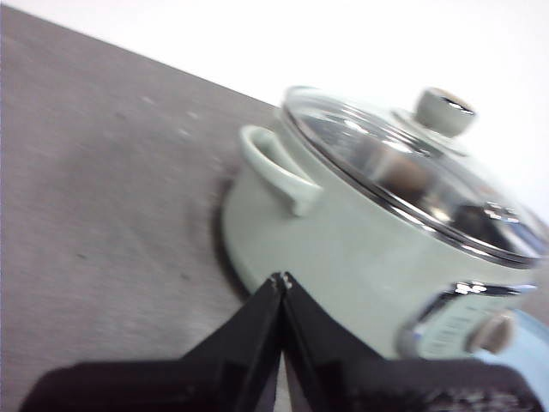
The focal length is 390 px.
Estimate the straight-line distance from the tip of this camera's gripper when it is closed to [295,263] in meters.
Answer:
0.125

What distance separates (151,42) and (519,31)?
710 millimetres

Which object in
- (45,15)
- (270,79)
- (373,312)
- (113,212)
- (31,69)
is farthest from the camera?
(270,79)

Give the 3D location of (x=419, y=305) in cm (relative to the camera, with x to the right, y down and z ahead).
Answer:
(8.5, 6.1, 23.9)

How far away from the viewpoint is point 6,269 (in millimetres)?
240

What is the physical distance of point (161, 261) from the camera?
304mm

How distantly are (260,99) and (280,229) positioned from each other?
0.590 m

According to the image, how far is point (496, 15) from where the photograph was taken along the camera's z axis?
0.750 metres

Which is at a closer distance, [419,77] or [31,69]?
[31,69]

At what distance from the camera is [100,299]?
25.2 cm

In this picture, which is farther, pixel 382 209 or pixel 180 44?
pixel 180 44

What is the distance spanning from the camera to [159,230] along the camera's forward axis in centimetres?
33.2

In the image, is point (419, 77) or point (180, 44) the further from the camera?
point (419, 77)

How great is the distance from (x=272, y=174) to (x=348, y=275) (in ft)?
0.257

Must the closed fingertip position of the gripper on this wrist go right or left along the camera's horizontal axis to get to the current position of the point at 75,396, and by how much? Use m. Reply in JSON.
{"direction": "left", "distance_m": 0.027}

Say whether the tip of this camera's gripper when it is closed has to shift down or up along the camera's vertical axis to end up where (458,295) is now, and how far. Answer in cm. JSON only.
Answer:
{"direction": "down", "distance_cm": 2.7}

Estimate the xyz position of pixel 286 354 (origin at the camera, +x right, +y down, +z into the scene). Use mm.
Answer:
(1, 42, 111)

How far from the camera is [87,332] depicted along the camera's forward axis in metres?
0.231

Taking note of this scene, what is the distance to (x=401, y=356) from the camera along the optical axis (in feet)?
0.847

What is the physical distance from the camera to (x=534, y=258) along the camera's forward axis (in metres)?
0.258

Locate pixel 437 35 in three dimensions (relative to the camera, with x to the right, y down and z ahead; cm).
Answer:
(30.5, -33.4, 76.5)

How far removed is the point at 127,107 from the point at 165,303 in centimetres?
31.7

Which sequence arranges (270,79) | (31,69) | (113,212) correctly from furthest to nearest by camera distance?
(270,79) > (31,69) > (113,212)

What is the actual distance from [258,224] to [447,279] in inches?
4.97

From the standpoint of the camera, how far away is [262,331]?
0.301 ft

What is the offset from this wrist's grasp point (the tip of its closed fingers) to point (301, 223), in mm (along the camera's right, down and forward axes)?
(13, -16, 115)

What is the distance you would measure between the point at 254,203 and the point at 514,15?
761mm
